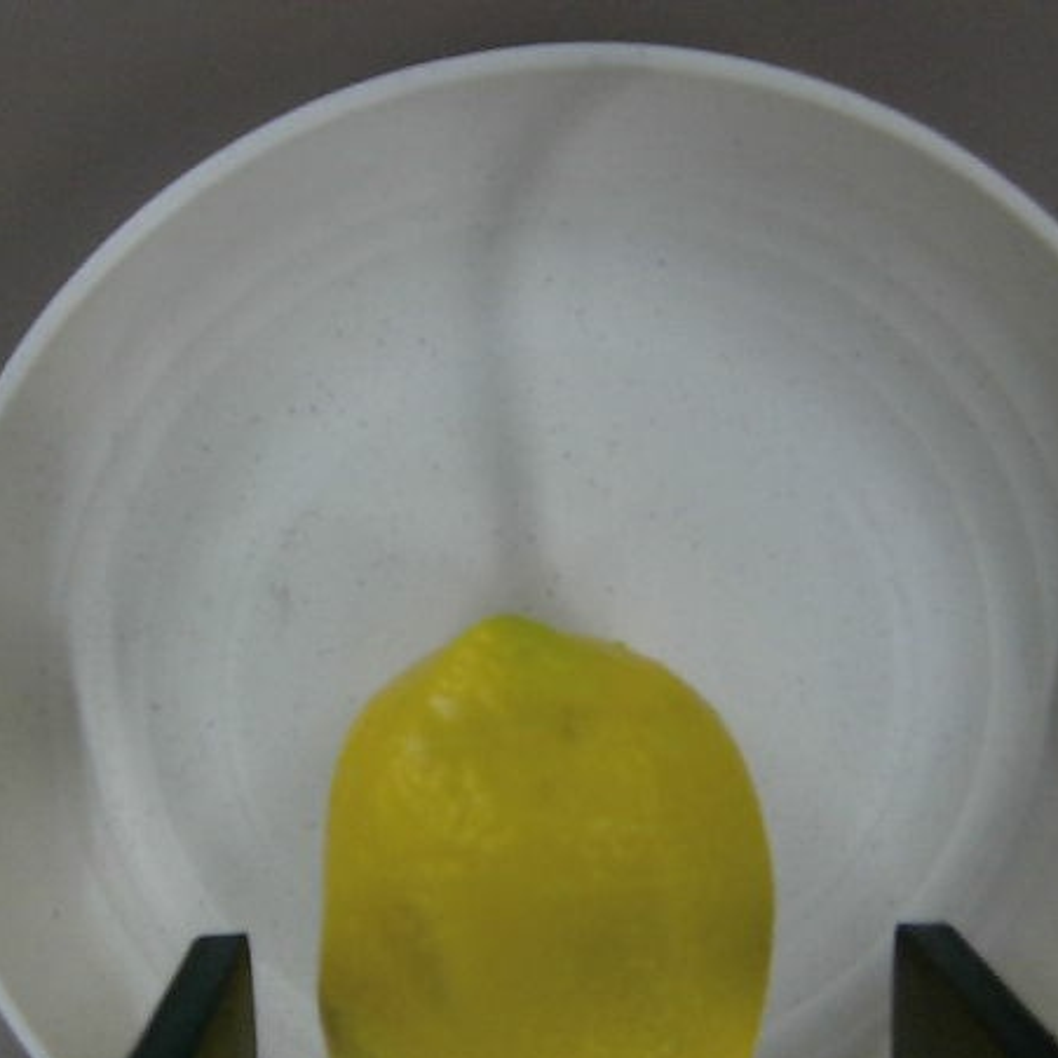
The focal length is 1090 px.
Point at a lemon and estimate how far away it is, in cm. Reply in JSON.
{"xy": [545, 951], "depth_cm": 13.6}
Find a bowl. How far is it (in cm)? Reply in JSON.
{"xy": [660, 350], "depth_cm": 17.2}
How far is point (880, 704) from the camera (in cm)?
18.7
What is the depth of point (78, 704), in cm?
17.9
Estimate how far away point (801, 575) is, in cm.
18.2
